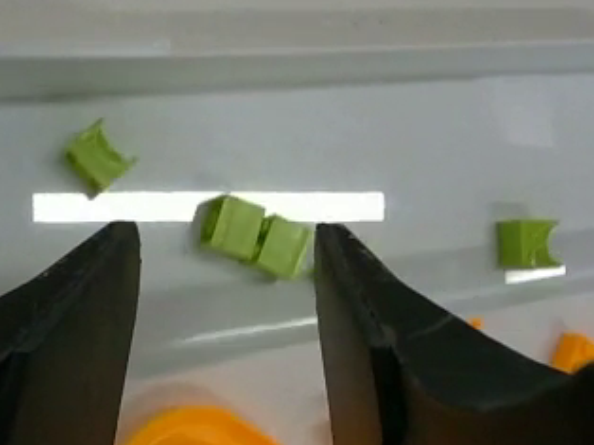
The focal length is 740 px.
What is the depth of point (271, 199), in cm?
22.9
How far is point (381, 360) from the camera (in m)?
0.080
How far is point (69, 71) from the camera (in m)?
0.188
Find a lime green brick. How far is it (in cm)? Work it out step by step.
Location: (523, 241)
Edges: (498, 244), (547, 244)
Apparent size = 547 − 498 = 49 px
Actual size ≈ 1.6 cm
Distance from the camera = focal length × actual size / apparent size = 740 × 1.6 / 49 = 24.2 cm
